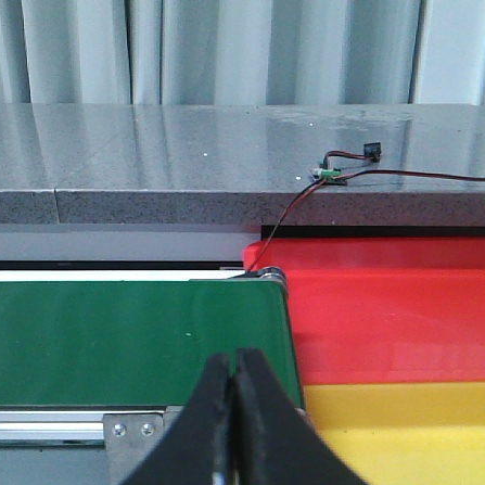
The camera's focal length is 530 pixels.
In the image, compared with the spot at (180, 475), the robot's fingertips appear higher.
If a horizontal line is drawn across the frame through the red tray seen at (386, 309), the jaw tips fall below it.
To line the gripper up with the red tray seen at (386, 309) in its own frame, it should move 14.5 cm to the right and 16.6 cm down.
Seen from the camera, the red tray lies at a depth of 51.6 cm.
